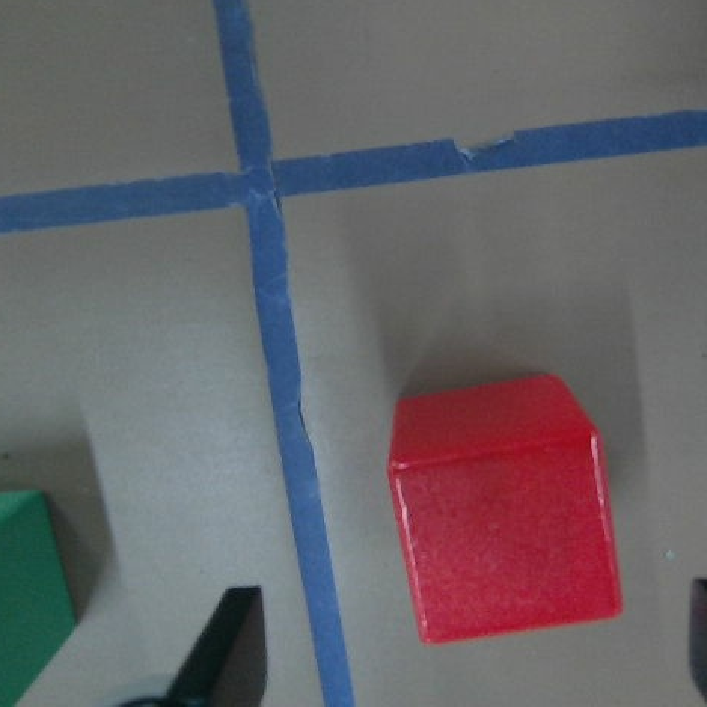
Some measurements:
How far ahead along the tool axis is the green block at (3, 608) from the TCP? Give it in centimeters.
2.6 cm.
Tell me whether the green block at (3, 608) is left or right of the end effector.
Left.
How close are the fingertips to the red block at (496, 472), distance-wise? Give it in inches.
1.1 in.
